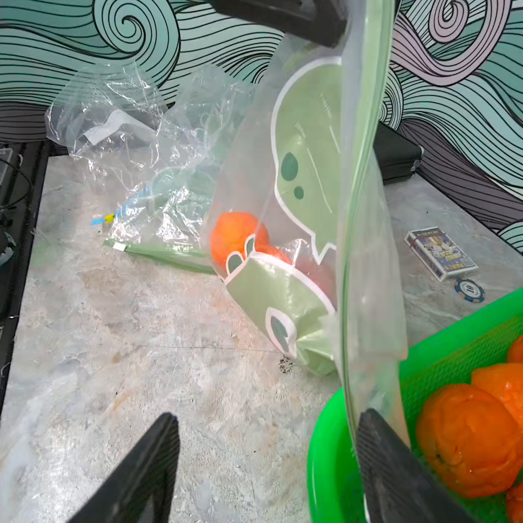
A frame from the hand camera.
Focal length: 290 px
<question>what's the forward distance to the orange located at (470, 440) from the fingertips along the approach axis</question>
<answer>8.2 cm</answer>
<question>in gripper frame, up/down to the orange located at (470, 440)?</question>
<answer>down: 12.8 cm</answer>
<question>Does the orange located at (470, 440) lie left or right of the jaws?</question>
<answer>right</answer>
